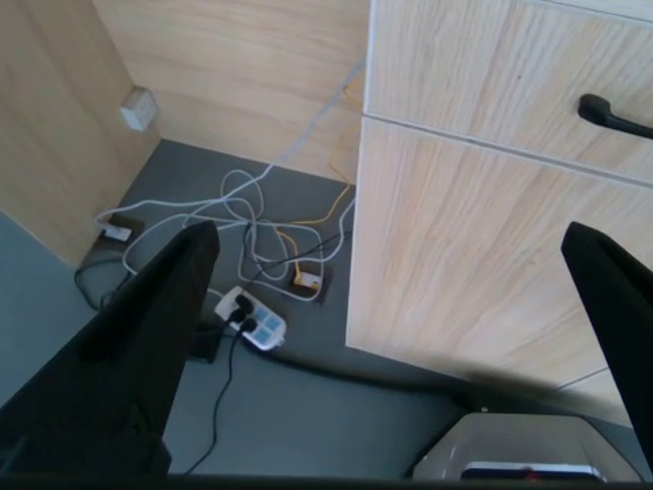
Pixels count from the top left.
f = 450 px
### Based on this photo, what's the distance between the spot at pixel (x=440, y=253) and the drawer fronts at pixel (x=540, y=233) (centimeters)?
Around 12.0 cm.

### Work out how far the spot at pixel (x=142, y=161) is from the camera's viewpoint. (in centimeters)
Around 117.3 cm.

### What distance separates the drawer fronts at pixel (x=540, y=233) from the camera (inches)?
Around 17.2 in.

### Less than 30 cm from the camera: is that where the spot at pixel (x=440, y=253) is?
No.

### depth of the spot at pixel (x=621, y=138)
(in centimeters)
Around 31.4 cm.

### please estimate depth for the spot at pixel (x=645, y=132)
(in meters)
Around 0.288 m.

